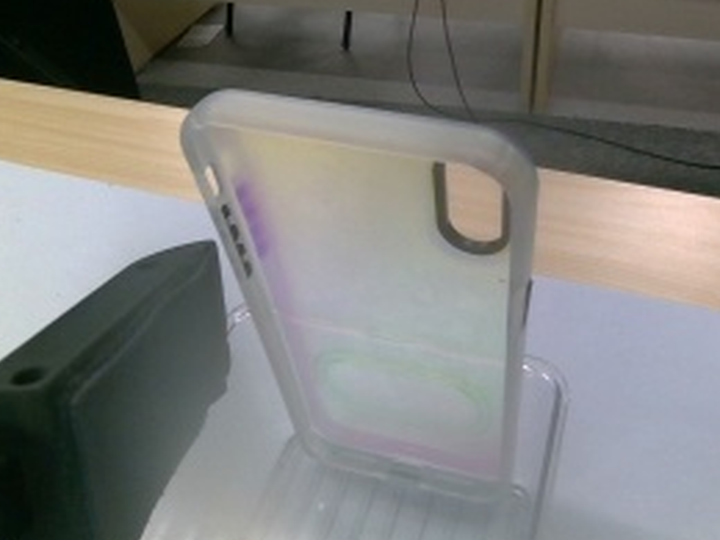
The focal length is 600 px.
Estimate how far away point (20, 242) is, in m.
0.301
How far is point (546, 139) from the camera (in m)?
1.530
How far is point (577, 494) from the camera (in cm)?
20.7
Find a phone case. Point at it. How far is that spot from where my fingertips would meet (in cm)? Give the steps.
Where the fingertips would meet: pixel (500, 258), depth ~ 11.2 cm
Phone case: pixel (386, 300), depth ~ 15.2 cm
Forward = object depth - fingertip depth = 15.2 - 11.2 = 4.0 cm
Right of the fingertips ~ -2.6 cm
Down from the fingertips ~ 1.3 cm
Total distance = sqrt(forward**2 + right**2 + down**2) = sqrt(4.0**2 + (-2.6)**2 + 1.3**2) = 4.9 cm
